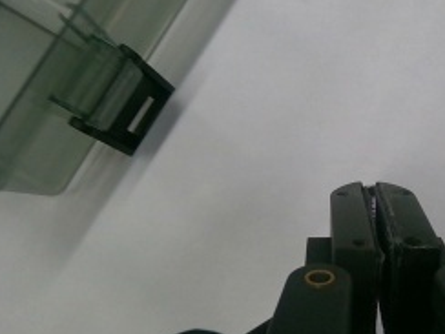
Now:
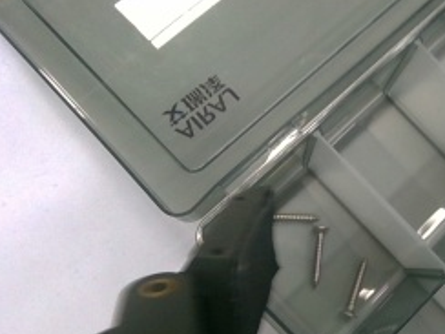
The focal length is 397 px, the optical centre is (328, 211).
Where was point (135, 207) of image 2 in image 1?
out of view
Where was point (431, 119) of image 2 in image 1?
out of view
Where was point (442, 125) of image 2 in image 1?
out of view
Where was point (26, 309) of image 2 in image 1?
out of view
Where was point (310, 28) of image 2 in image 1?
out of view
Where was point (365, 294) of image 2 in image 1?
out of view
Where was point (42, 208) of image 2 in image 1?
out of view
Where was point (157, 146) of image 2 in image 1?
out of view
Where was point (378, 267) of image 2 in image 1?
out of view
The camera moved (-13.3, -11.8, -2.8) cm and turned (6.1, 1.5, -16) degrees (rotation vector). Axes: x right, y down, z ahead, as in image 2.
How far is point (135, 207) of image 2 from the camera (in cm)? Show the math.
Same point in image 1: out of view, so can't triangulate
Depth ~ 15.7 cm
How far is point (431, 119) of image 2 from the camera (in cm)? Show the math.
Same point in image 1: out of view, so can't triangulate
Depth ~ 16.2 cm
